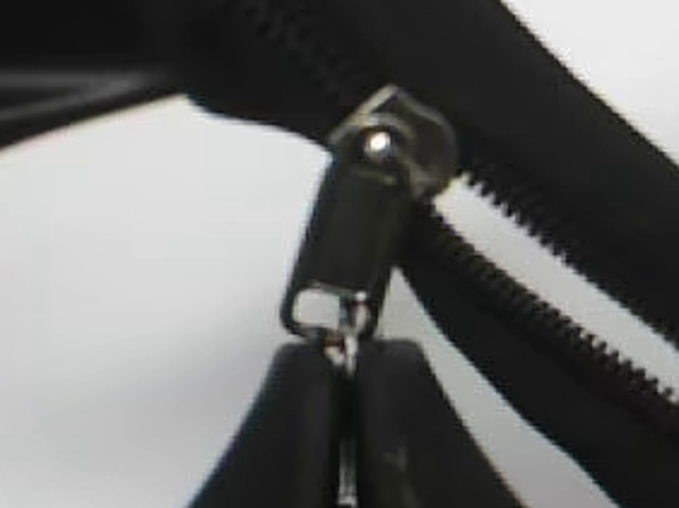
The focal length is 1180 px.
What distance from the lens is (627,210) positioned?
4.07 inches

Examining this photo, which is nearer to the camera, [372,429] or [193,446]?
[372,429]

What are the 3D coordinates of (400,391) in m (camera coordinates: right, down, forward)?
(0.006, 0.012, 0.107)

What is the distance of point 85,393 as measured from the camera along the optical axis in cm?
35.8

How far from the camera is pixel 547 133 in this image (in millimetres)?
104

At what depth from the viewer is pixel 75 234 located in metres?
0.392

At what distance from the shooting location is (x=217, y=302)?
360 mm

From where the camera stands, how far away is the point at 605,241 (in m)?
0.104

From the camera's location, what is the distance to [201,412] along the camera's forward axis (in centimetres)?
34.2

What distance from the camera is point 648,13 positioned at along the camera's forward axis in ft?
1.195

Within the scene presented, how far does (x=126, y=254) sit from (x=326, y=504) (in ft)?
0.979

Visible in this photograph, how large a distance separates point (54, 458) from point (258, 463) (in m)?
0.270

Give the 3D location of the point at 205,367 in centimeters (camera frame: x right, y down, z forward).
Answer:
(-3.9, 3.3, 34.9)

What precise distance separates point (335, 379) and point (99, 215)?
0.968 feet

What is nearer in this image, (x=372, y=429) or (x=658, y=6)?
(x=372, y=429)

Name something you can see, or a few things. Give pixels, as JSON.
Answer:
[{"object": "zipper", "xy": [355, 229]}]

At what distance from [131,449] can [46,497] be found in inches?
1.07
